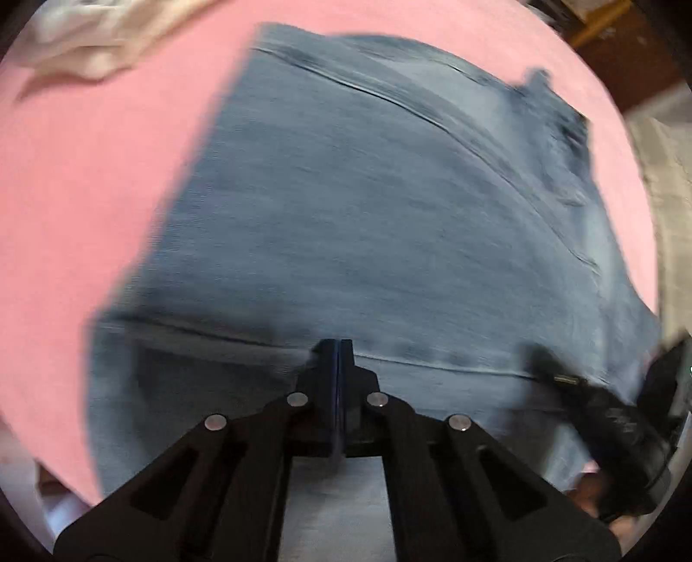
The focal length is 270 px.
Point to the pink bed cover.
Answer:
(87, 172)

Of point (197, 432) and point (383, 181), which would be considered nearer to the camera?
point (197, 432)

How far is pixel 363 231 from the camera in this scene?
144 mm

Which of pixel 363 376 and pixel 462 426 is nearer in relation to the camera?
pixel 462 426

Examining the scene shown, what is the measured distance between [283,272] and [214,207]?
5.0 centimetres

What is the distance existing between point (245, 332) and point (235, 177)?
8.1cm

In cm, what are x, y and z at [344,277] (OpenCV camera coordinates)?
(0.3, -0.2, 13.8)

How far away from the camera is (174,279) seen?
11.2cm

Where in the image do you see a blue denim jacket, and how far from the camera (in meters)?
(367, 216), 0.146 meters

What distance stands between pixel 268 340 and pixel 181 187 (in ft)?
0.31

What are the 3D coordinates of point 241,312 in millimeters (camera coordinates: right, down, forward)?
(-46, 15, 120)

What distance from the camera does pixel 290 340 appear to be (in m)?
0.12

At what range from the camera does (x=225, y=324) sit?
0.12 meters

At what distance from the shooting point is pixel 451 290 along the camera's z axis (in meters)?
0.16

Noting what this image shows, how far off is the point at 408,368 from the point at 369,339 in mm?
31

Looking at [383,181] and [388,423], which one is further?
[383,181]

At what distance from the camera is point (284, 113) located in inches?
5.69

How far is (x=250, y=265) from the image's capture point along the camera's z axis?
0.407 ft

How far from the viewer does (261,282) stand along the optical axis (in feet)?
0.41
